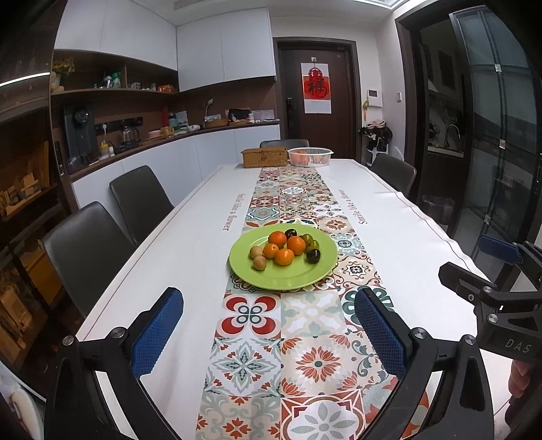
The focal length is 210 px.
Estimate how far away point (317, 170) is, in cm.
104.4
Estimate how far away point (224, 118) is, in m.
2.123
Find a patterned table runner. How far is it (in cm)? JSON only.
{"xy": [294, 369], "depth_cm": 22.8}
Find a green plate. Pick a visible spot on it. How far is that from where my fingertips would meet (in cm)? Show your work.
Where the fingertips would meet: at (268, 284), depth ≈ 13.1 cm
Green plate: at (301, 274), depth ≈ 37.9 cm
Ahead = object depth - fingertip depth = 37.9 - 13.1 = 24.8 cm
Right of the fingertips ≈ 6.2 cm
Down from the fingertips ≈ 4.8 cm
Straight-line distance = √(ahead² + right² + down²) = √(24.8² + 6.2² + 4.8²) = 26.0 cm
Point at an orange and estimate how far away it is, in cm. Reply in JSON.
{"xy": [285, 257], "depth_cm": 40.1}
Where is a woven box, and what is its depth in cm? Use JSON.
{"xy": [271, 156], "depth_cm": 114.3}
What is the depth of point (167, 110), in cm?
197.0
